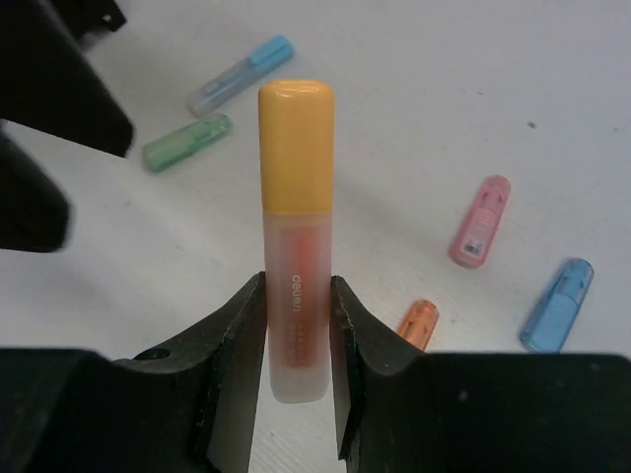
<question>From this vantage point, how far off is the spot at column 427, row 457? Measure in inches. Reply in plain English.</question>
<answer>The spot at column 427, row 457 is at a depth of 1.4 inches.</answer>
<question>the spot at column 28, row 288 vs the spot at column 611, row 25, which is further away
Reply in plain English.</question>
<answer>Ranking the spot at column 28, row 288 and the spot at column 611, row 25 by depth, the farther comes out as the spot at column 611, row 25.</answer>
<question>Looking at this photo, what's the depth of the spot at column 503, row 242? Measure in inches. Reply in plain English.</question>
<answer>The camera depth at the spot at column 503, row 242 is 12.6 inches.</answer>
